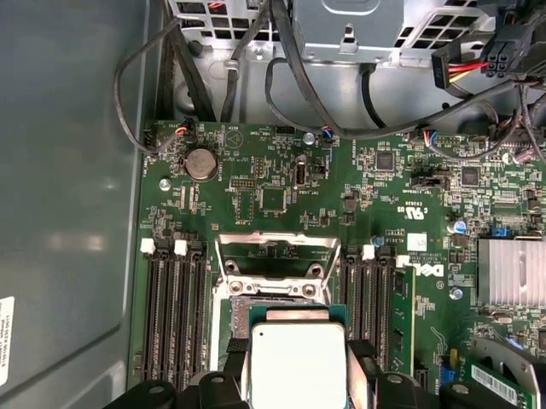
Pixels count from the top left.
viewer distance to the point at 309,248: 222mm
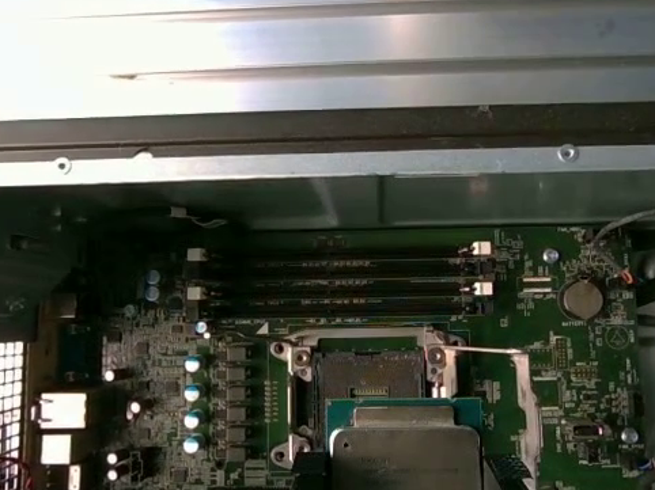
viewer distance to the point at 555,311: 277mm
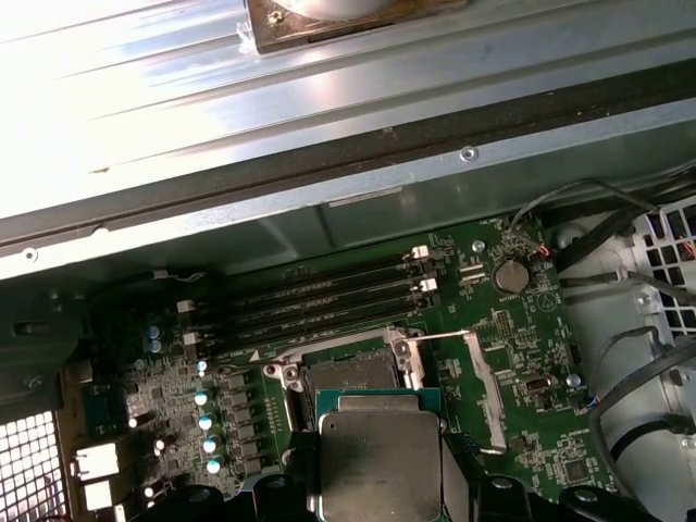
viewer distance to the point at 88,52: 319mm
